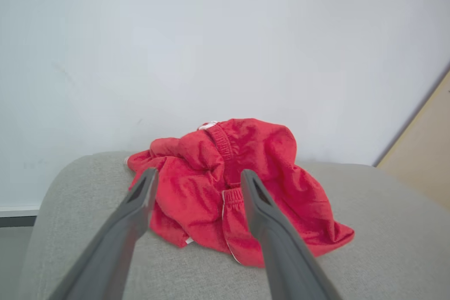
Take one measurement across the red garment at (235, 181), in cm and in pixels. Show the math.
Physical span ≈ 17.3 cm
Opposite edges: (219, 122), (258, 266)
Span in pixels = √((258 - 219)² + (266 - 122)²) = 149 px
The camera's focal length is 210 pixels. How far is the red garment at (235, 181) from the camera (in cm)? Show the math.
Depth = focal length × physical span / span in pixels = 210 × 17.3 / 149 = 24.4 cm
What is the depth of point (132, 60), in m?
0.437
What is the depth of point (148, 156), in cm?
33.3
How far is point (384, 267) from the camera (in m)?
0.289
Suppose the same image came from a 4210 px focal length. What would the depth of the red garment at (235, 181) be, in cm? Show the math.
Depth = focal length × physical span / span in pixels = 4210 × 17.3 / 149 = 488.8 cm
